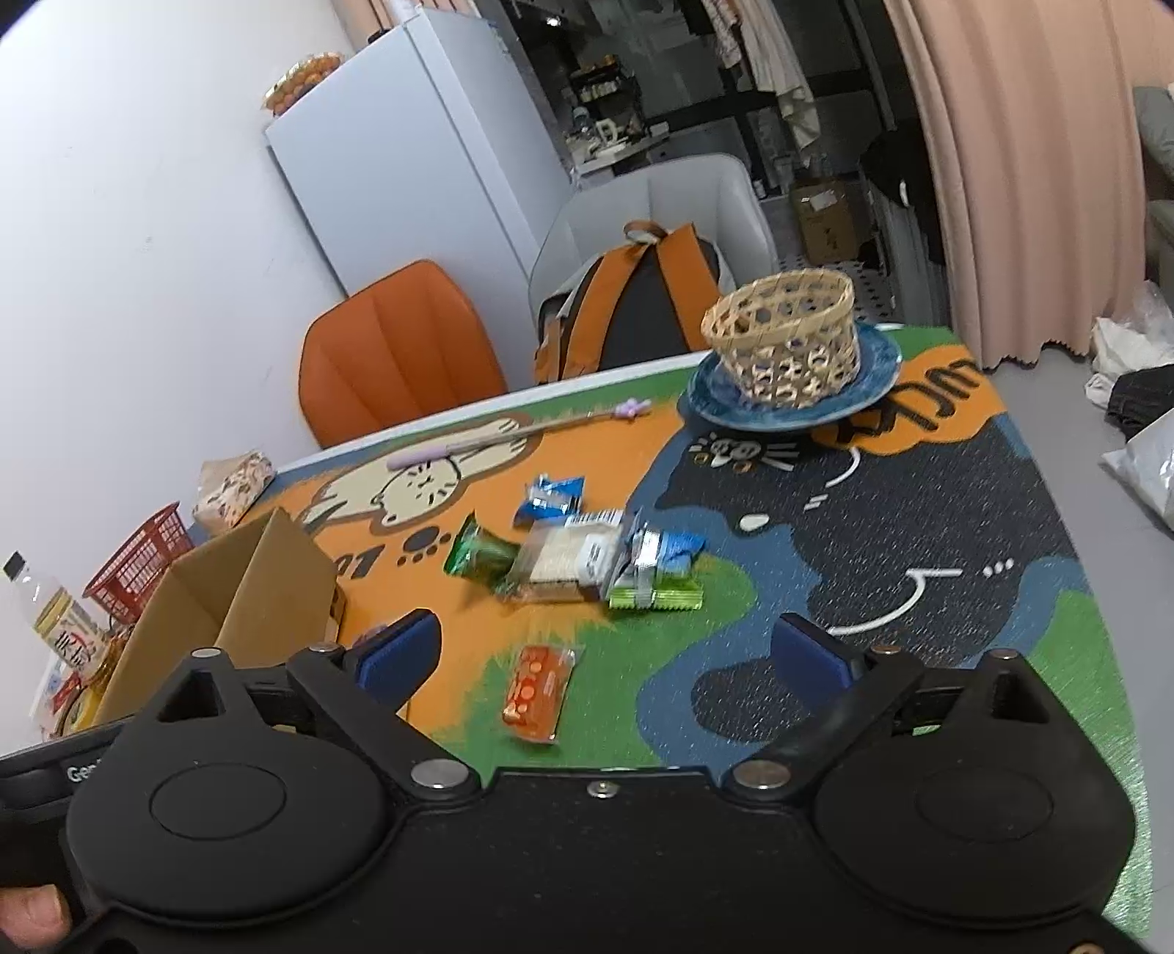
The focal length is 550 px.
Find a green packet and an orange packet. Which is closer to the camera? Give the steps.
Green packet: pixel (480, 553), depth ≈ 33.9 cm
Orange packet: pixel (538, 690), depth ≈ 25.4 cm
Comparison: 25.4 < 33.9
Closer to the camera: orange packet
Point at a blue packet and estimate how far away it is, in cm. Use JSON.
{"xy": [549, 498], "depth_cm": 37.9}
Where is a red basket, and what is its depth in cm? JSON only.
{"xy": [142, 558], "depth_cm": 58.1}
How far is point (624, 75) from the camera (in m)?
2.409
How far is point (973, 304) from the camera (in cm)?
126.3
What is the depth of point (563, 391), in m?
0.579
